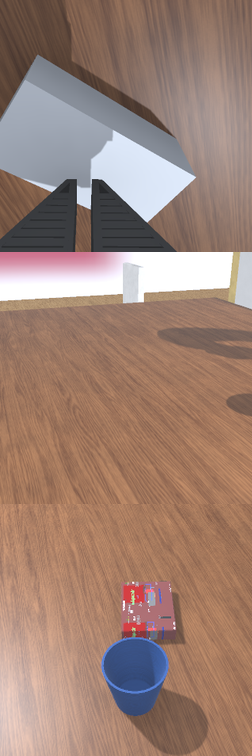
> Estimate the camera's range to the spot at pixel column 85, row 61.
12.9 centimeters
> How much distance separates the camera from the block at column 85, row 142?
11.5 centimeters
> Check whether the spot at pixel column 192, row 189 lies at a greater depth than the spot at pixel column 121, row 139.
yes
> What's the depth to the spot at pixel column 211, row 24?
12.8 centimeters
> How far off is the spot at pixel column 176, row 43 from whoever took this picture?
13.0 centimeters
